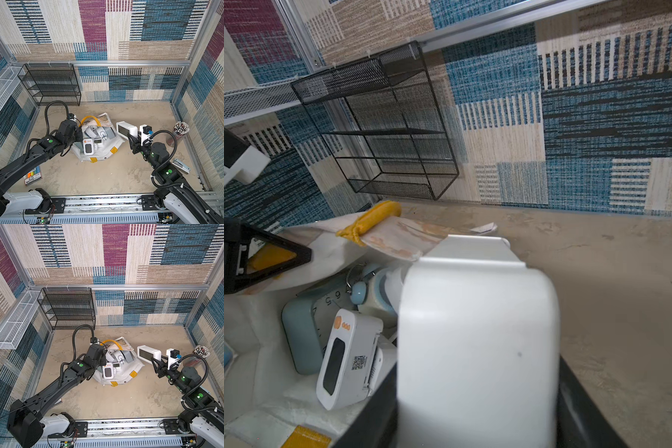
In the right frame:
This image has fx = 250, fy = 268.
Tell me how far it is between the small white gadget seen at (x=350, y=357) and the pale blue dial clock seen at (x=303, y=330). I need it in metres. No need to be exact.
~0.08 meters

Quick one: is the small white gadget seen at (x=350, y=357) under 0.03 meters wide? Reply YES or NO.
NO

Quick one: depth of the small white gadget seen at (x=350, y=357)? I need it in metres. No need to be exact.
~0.30 meters

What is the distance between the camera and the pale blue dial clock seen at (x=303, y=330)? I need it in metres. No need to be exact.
~0.33 meters

